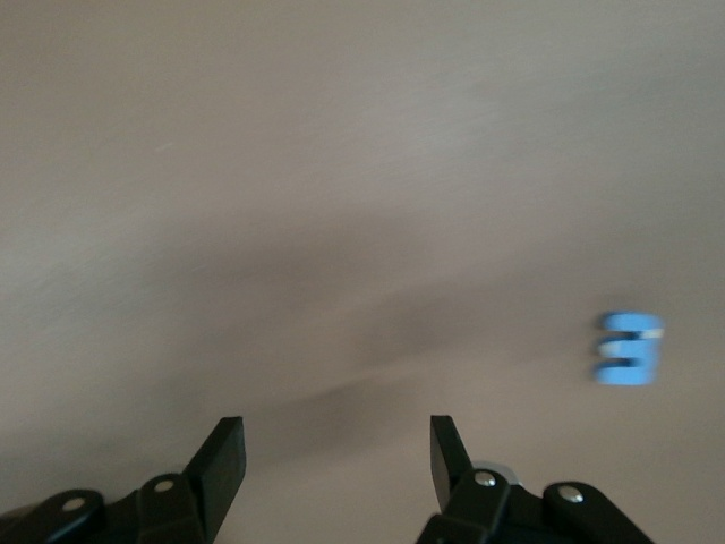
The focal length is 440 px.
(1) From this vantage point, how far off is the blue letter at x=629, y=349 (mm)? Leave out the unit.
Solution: 217
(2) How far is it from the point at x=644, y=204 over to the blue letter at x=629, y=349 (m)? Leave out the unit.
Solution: 0.072
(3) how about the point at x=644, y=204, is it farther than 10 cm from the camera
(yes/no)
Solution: yes
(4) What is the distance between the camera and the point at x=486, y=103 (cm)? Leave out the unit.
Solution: 20.0
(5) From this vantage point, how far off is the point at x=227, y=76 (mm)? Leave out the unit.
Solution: 194
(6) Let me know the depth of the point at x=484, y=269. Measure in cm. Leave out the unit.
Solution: 21.3
